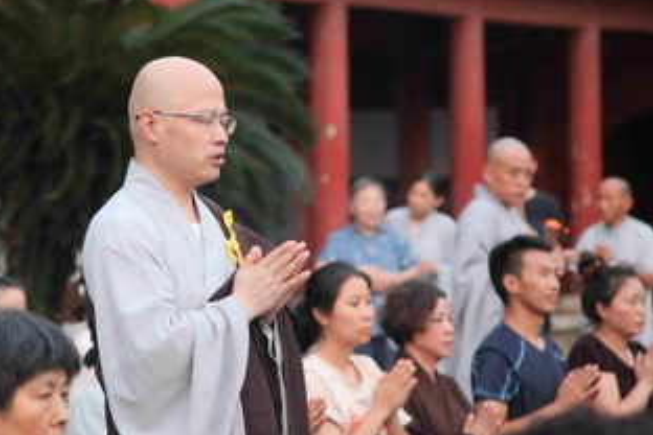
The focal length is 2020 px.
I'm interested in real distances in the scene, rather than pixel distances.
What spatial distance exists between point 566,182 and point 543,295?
12306mm

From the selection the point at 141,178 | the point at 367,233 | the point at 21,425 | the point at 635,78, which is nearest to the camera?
the point at 21,425

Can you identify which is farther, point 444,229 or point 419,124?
point 419,124

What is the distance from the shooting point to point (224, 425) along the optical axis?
4475mm

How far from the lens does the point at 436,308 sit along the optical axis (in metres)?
6.29

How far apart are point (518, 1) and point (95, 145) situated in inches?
328

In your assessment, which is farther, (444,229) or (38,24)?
(444,229)

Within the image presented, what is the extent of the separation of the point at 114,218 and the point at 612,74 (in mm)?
15421

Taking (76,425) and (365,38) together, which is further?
(365,38)

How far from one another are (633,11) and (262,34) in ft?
29.5

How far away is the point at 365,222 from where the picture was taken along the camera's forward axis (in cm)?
1035

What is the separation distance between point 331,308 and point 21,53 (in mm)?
2715

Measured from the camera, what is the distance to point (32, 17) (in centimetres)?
822

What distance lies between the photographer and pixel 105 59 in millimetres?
8204

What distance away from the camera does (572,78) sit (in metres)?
16.9

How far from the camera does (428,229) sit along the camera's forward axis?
1159 centimetres

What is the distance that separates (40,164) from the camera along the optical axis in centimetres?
813

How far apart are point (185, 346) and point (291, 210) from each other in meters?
4.20

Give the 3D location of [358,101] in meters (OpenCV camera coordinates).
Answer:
(0.30, -1.08, 18.76)

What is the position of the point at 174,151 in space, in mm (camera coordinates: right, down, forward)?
(-354, -154, 4696)

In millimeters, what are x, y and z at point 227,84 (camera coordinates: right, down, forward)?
(-418, -560, 8477)

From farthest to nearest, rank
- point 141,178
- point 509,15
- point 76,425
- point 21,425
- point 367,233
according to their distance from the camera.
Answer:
point 509,15
point 367,233
point 76,425
point 141,178
point 21,425

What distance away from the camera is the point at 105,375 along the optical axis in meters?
4.55
